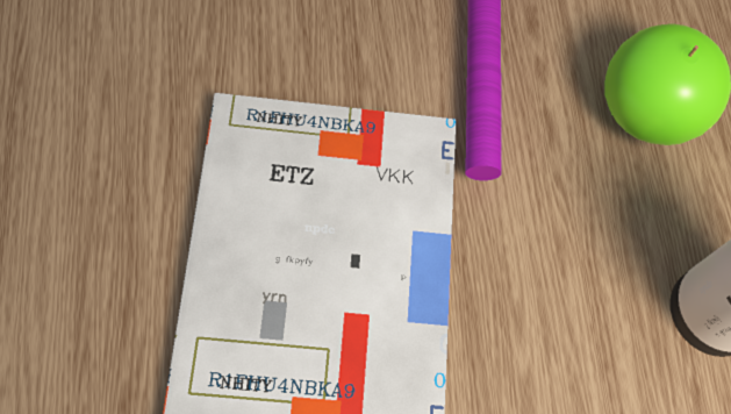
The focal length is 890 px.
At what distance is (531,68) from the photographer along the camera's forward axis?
658 millimetres

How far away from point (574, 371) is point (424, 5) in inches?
11.48

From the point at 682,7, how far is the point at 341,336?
38.1 centimetres

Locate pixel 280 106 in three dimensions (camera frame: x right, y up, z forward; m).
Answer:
(-0.058, 0.069, 0.614)

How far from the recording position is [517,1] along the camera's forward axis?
680 mm

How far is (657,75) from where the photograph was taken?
58.0 centimetres

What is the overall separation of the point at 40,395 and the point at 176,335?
87mm

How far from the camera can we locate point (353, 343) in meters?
0.556

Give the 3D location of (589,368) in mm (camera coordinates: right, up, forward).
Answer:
(146, -105, 575)

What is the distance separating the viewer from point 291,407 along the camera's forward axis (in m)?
0.537

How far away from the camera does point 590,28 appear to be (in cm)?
67.7

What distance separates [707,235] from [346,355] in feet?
0.885

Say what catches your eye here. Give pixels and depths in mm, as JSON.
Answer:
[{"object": "book", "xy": [315, 295], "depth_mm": 565}]

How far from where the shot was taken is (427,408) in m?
0.544

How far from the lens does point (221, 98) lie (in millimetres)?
613
